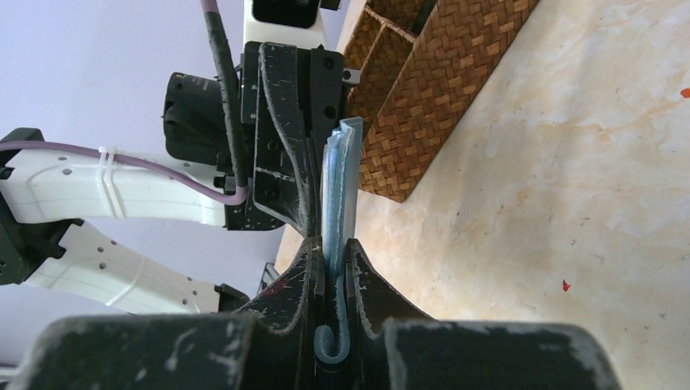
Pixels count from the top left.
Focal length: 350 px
Which one is farther, camera-wise: point (530, 369) or the card holder near (338, 188)?
card holder near (338, 188)
Find the distance between point (10, 240) and the card holder near (338, 188). (in centimetres) Roughly is fine. Leave out the unit.
34
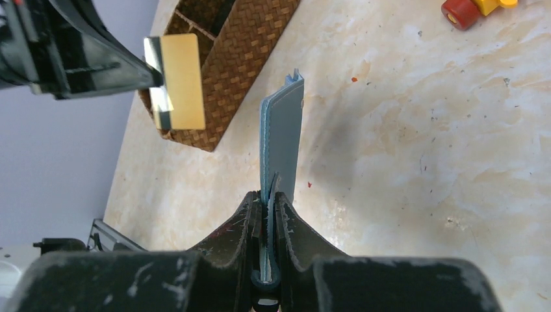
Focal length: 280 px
Which one is farther, camera-wise: the holder near (284, 133) or the brown woven divided basket near (244, 45)?
brown woven divided basket
Find the distance between the holder near (284, 133) and the brown woven divided basket near (244, 45). (in centimetres) Roughly is fine. Leave out the unit.
25
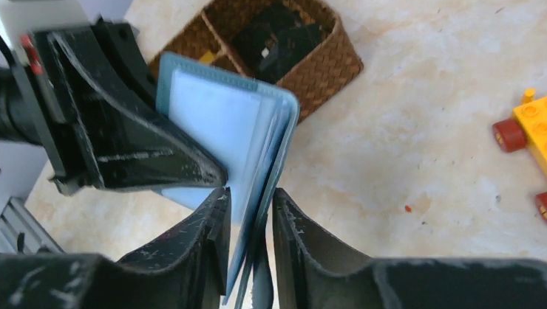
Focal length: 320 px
Which one is farther, camera-wise: point (54, 232) or the basket near (329, 60)?
point (54, 232)
Find the distance between point (54, 232) and the basket near (329, 60). (in centimetres) Roughly is fine. Leave out the unit.
55
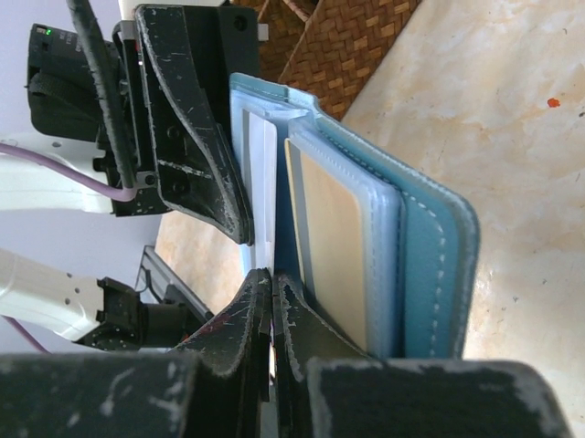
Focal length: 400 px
Which one is farther, camera-wise: the white card near (262, 182) or the tan card near (334, 237)?
white card
Find the distance between the tan card near (334, 237) and the white card near (262, 182). (in centimetres) Roughly is fine. Leave out the unit.
5
